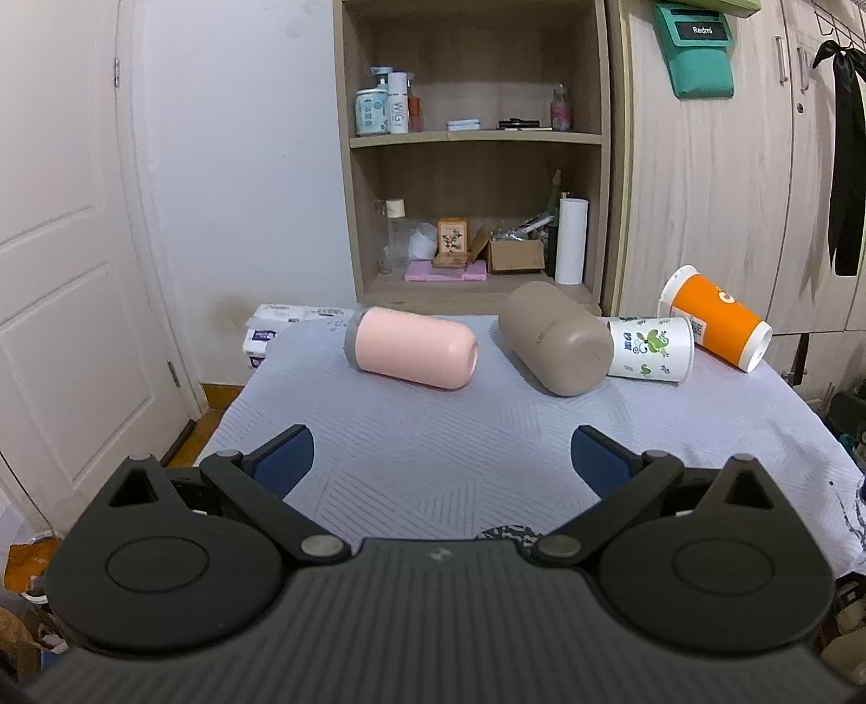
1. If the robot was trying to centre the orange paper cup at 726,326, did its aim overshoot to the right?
no
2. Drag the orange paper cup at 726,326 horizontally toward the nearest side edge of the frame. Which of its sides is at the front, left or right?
right
